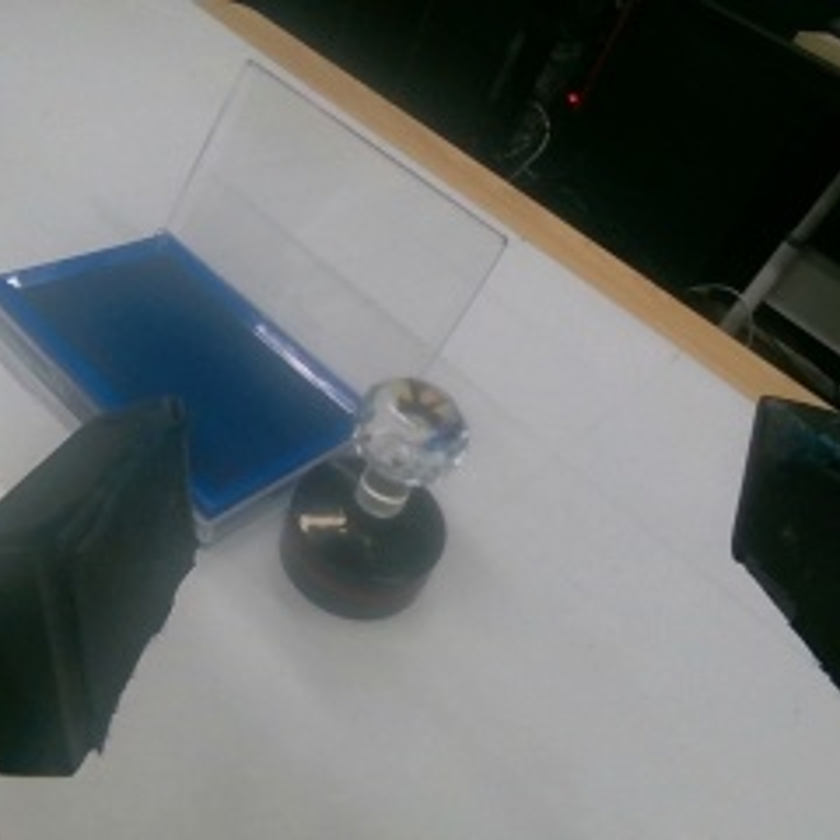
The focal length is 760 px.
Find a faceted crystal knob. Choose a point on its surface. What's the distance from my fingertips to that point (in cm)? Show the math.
Where the fingertips would meet: at (464, 464), depth ≈ 11.2 cm
Faceted crystal knob: at (414, 428), depth ≈ 21.3 cm
Ahead = object depth - fingertip depth = 21.3 - 11.2 = 10.1 cm
Right of the fingertips ≈ -0.6 cm
Down from the fingertips ≈ -0.4 cm
Distance = √(ahead² + right² + down²) = √(10.1² + (-0.6)² + (-0.4)²) = 10.1 cm
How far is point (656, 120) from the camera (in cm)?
178.7
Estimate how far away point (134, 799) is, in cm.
18.9
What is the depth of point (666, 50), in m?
1.736
